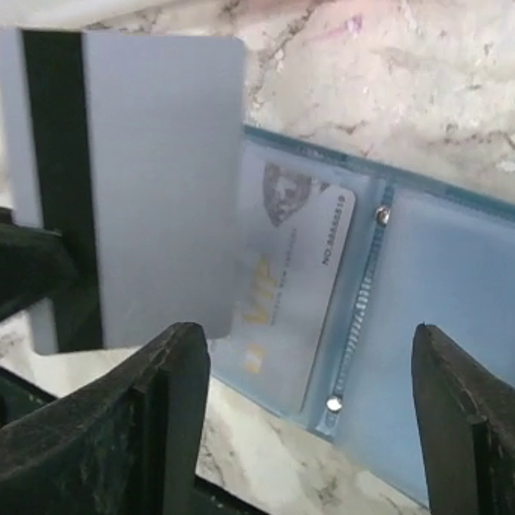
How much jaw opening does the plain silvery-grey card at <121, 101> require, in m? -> 0.054 m
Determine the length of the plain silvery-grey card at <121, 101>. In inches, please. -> 3.2 in
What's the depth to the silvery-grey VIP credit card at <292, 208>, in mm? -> 238 mm
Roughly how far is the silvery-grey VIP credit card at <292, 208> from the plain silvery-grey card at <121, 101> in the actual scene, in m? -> 0.096 m
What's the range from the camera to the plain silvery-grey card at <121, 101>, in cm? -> 15.1 cm
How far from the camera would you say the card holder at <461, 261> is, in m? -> 0.200 m
